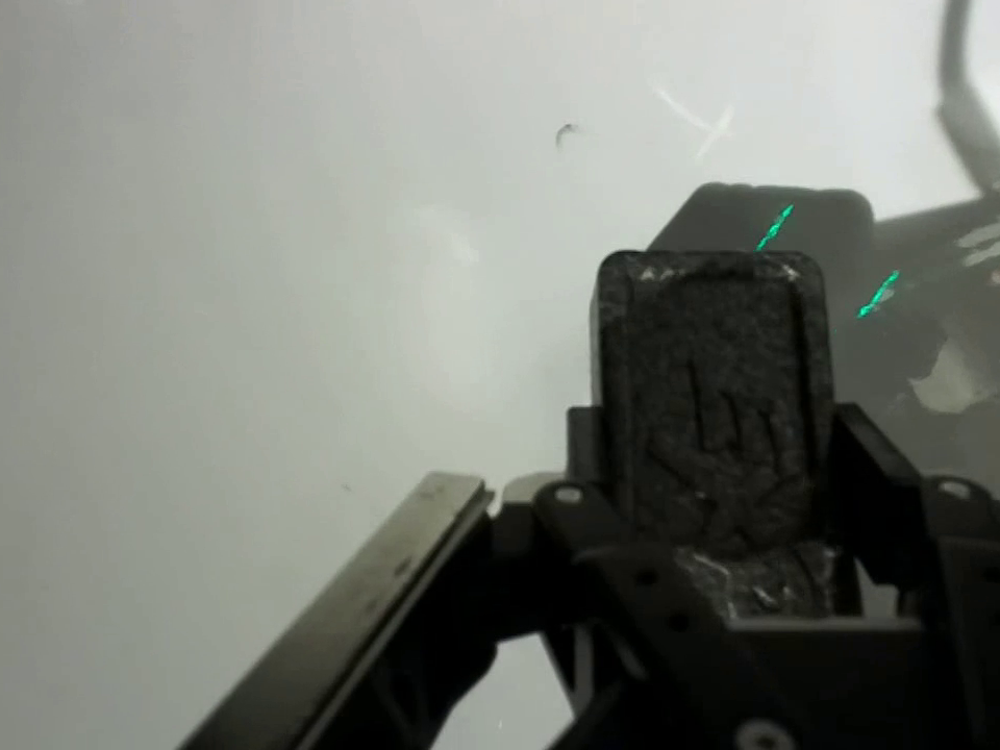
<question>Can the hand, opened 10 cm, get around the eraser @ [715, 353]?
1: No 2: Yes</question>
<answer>2</answer>
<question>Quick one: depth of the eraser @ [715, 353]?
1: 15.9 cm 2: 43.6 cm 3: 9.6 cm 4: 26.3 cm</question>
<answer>1</answer>
